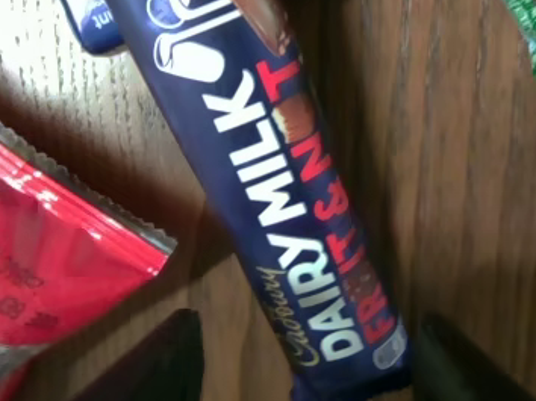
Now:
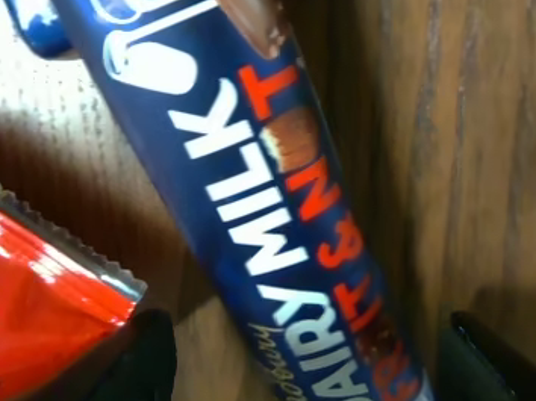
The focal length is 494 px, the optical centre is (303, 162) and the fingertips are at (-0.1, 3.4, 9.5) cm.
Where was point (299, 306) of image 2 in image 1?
[299, 251]
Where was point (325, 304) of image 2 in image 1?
[319, 250]
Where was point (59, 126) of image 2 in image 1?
[94, 112]
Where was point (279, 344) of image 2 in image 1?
[282, 284]
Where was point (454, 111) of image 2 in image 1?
[422, 101]
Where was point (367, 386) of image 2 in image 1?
[352, 320]
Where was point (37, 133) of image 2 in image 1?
[74, 119]
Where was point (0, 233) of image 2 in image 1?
[57, 199]
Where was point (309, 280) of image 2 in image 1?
[307, 230]
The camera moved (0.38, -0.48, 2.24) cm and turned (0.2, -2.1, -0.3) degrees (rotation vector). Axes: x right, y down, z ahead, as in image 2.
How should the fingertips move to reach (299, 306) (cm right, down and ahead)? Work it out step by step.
Same point in image 1: (299, 251)
Lens distortion: small
Corrected for the turn = (299, 251) rotated by (-0.2, 2.1, 0.3) degrees = (317, 253)
Shift in y = 253 - 306 = -53 px
Pixels from centre = 253 - 162 = 91 px
Depth = (focal length * move down - pixels from centre * move ahead) / shift = (494 * (-0.48) - 91 * 2.24) / (-53) = (-237.12 - 203.84) / (-53) = -440.96 / (-53) = 8.3 cm
Right of the camera = (x - centre x) * depth / focal length = (299 - 303) * 8.3 / 494 = -0.1 cm
Down from the camera = (y - centre y) * depth / focal length = (306 - 162) * 8.3 / 494 = 2.4 cm
From the fingertips = (right, down, depth) - fingertips = (-0.1, 2.4, 8.3) - (-0.1, 3.4, 9.5) = (0.0, -1.0, -1.2) cm
Would closing now pinch that exact spot? maybe
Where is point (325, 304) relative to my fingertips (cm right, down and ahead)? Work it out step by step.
Same point in image 1: (319, 250)
Lens distortion: small
Corrected for the turn = (319, 250) rotated by (-0.2, 2.1, 0.3) degrees = (337, 252)
Shift in y = 252 - 304 = -52 px
Pixels from centre = 252 - 162 = 90 px
Depth = (focal length * move down - pixels from centre * move ahead) / shift = (494 * (-0.48) - 90 * 2.24) / (-52) = (-237.12 - 201.6) / (-52) = -438.72 / (-52) = 8.4 cm
Right of the camera = (x - centre x) * depth / focal length = (325 - 303) * 8.4 / 494 = 0.4 cm
Down from the camera = (y - centre y) * depth / focal length = (304 - 162) * 8.4 / 494 = 2.4 cm
From the fingertips = (right, down, depth) - fingertips = (0.4, 2.4, 8.4) - (-0.1, 3.4, 9.5) = (0.5, -1.0, -1.1) cm
Would closing now pinch that exact spot? maybe
